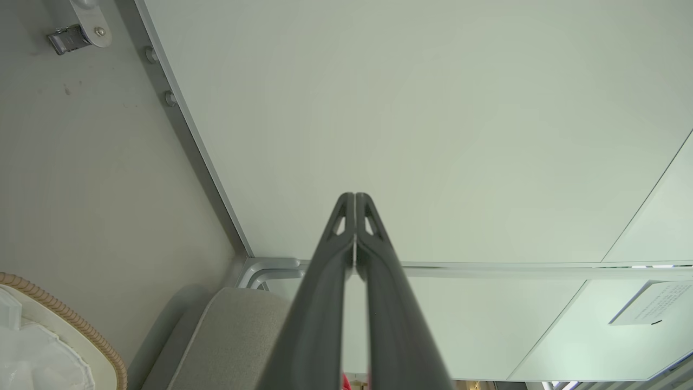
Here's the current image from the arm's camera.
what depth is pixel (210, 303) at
647 mm
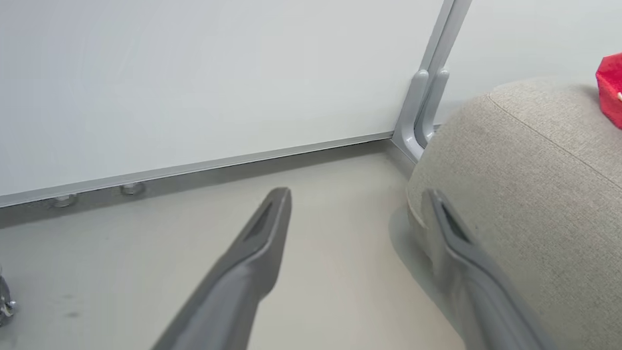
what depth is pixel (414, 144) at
749 mm
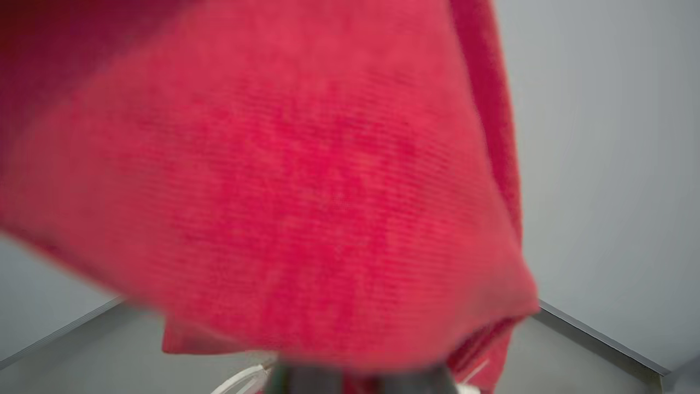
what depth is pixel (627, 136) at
392 mm
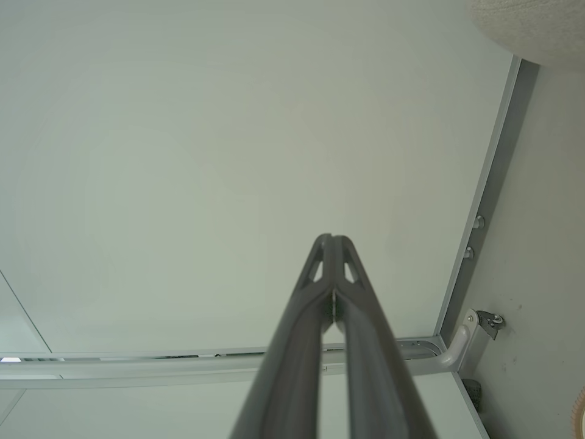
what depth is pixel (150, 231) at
699 mm
